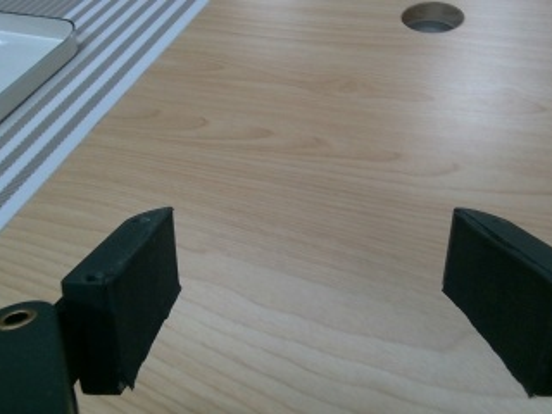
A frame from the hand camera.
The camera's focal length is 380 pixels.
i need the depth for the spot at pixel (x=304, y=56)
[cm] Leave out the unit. 29.9
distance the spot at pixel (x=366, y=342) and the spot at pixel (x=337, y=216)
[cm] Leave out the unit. 6.9
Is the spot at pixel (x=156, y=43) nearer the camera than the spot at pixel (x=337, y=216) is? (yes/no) no
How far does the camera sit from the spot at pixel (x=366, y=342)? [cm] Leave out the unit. 16.7
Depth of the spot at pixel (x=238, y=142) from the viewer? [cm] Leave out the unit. 25.1
